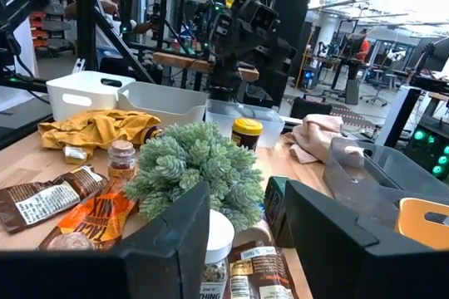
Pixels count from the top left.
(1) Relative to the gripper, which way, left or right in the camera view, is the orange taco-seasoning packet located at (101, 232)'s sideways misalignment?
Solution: Left
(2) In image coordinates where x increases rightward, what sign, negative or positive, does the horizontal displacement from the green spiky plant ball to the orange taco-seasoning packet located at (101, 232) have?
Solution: Negative
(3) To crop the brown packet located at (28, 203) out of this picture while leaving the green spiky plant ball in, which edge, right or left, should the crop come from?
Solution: Left
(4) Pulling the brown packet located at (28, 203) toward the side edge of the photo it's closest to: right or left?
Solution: Left
